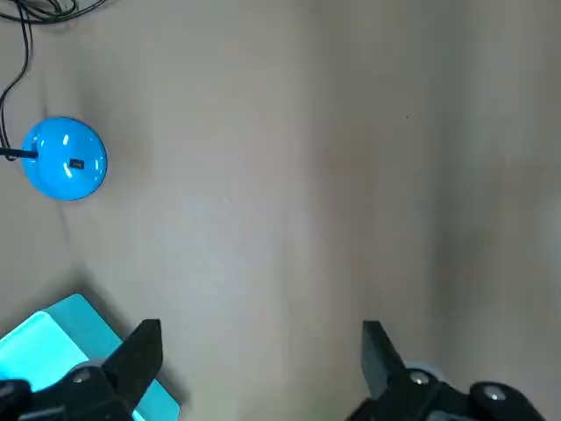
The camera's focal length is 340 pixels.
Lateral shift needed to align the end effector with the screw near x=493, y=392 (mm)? right 65mm
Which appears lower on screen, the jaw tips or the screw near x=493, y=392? the screw near x=493, y=392
